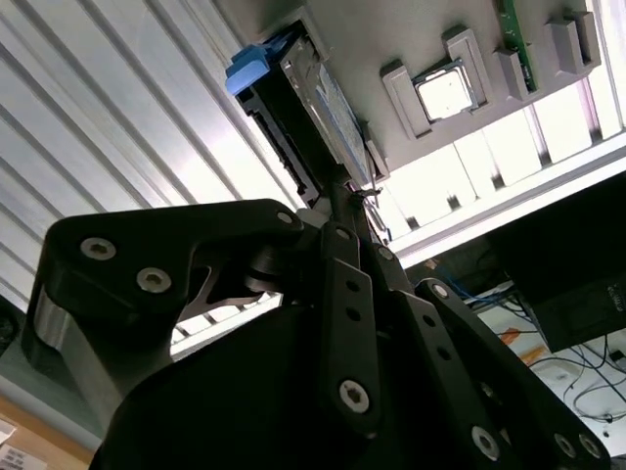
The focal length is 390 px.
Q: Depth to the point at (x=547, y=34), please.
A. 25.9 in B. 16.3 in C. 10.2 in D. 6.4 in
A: C
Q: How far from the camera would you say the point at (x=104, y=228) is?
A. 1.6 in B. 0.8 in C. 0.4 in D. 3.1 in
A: D
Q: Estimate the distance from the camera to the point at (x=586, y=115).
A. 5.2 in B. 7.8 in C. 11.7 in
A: C
